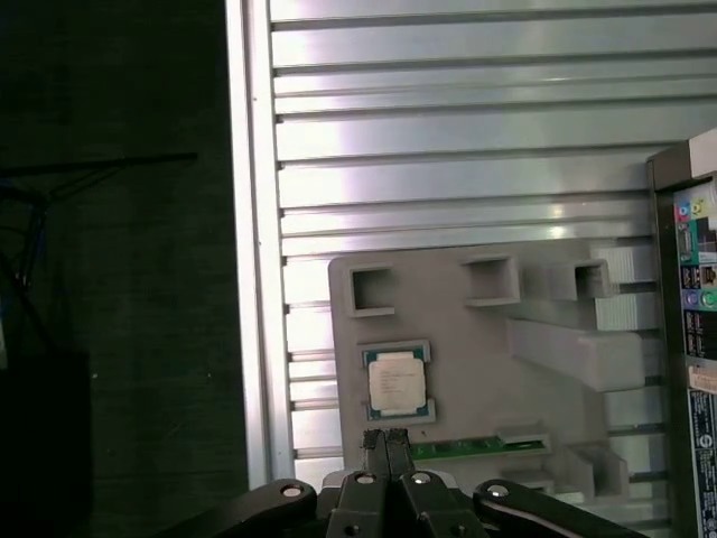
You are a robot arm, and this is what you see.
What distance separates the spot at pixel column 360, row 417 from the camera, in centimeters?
It's about 35.6 centimeters away.
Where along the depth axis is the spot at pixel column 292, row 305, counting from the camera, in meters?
About 0.370 meters from the camera.
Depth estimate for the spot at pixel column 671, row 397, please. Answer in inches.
It's about 14.0 inches away.
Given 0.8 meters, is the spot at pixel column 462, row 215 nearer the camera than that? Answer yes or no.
Yes
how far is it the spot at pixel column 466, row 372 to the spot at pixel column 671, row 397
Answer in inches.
About 6.6 inches, straight-line.
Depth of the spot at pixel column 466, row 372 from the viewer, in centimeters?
36.1 centimeters, roughly.
